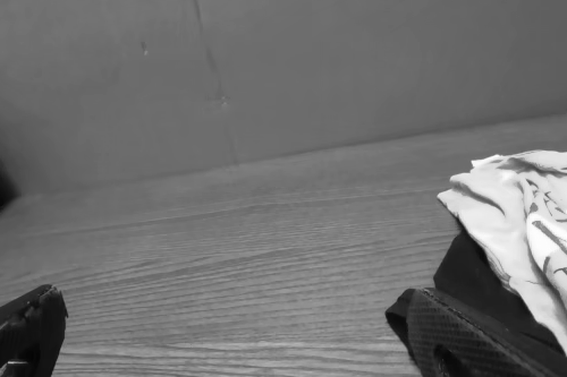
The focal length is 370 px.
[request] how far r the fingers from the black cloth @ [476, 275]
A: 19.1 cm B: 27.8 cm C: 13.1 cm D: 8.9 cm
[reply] B
